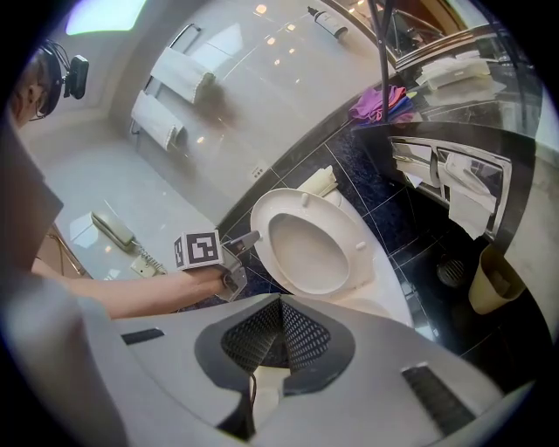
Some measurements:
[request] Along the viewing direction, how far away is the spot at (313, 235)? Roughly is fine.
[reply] 0.43 m
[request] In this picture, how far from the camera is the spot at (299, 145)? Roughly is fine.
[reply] 0.46 m
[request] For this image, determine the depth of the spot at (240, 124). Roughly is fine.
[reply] 0.43 m
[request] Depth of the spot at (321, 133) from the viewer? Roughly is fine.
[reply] 0.42 m
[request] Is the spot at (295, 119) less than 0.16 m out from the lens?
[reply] no
